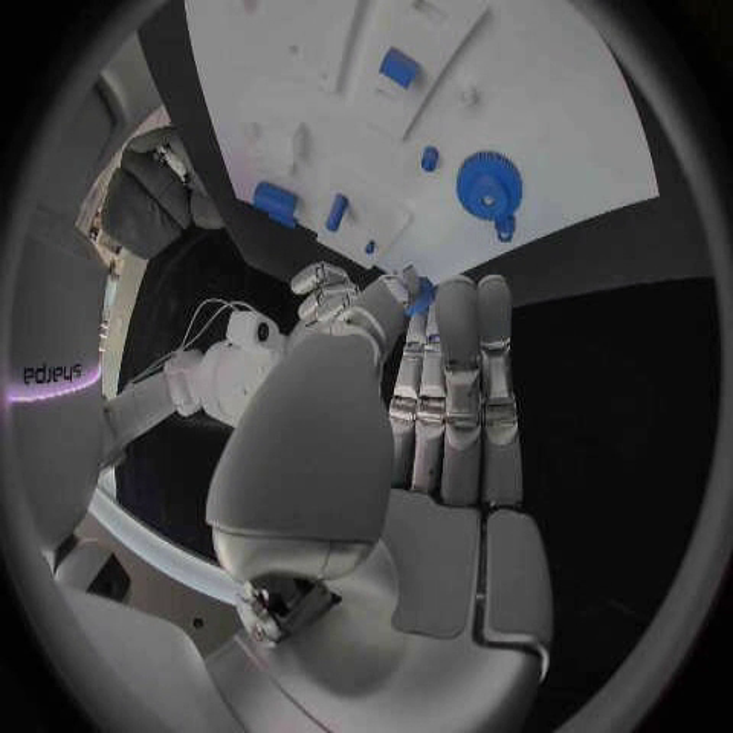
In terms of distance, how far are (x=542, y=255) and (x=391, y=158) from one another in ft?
0.622

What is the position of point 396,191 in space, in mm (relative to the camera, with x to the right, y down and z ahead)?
(30, -154, 194)

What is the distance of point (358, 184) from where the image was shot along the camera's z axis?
7.69 inches

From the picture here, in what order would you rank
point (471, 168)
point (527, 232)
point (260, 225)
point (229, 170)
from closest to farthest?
point (471, 168), point (527, 232), point (229, 170), point (260, 225)

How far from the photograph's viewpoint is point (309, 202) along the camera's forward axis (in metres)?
0.252

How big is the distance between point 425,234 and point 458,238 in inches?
1.71

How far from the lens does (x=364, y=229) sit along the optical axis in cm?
25.8

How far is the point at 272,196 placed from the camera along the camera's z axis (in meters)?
0.225

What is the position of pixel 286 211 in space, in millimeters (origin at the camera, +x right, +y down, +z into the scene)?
(-115, -172, 240)

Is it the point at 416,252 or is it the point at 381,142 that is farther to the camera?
the point at 416,252

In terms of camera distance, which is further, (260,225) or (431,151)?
(260,225)

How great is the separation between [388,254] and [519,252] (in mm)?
195

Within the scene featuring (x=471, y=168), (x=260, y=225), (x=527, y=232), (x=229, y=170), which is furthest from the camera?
(x=260, y=225)

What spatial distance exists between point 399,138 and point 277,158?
5.59 inches

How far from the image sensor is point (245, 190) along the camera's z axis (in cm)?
24.5

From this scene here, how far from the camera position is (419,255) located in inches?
11.21

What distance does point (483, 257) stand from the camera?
227 millimetres

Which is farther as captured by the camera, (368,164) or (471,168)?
(368,164)

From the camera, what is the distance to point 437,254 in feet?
0.866

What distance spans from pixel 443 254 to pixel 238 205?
375 millimetres

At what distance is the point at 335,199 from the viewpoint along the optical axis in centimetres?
21.1

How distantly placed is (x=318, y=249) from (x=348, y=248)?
102mm

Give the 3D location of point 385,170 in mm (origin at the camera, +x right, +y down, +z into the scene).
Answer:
(17, -160, 173)
